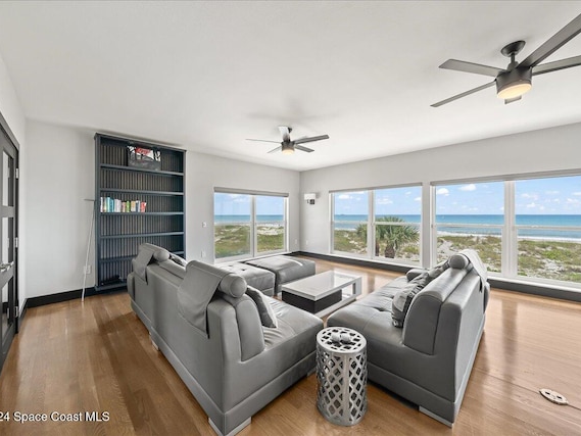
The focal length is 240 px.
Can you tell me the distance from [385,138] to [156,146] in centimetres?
406

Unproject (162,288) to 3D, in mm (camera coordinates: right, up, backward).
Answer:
(-1088, -605, -2135)

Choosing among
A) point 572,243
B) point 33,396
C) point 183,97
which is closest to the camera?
point 33,396

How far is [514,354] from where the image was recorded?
219cm

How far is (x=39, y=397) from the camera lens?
1811 mm

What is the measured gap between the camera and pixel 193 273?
1.71m

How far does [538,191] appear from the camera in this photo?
380cm

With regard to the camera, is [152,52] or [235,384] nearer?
[235,384]

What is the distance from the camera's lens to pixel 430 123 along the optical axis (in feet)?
11.3

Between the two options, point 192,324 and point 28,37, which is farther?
point 28,37

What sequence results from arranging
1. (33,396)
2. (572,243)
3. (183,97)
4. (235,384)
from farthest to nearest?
1. (572,243)
2. (183,97)
3. (33,396)
4. (235,384)

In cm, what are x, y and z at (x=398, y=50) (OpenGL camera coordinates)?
(88, 135, -194)

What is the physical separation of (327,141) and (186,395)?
155 inches

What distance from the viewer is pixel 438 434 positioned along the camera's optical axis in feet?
4.64

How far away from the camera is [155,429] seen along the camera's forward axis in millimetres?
1507

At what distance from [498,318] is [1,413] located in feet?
15.5

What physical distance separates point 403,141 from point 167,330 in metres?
4.42

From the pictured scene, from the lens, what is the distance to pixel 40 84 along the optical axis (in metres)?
2.57

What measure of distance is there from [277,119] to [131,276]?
9.14 ft

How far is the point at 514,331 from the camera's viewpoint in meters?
2.63

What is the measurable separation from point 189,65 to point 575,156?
206 inches

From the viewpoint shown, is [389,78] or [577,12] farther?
[389,78]

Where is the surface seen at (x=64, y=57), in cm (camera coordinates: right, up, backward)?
(-190, 136, -213)
